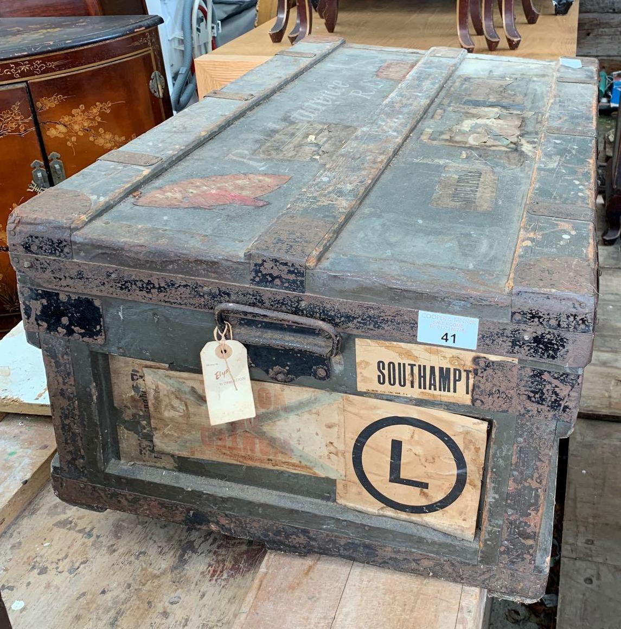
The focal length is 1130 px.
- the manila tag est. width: 4.5cm.
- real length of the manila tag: 8.1cm.
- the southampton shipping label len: 14.9cm.
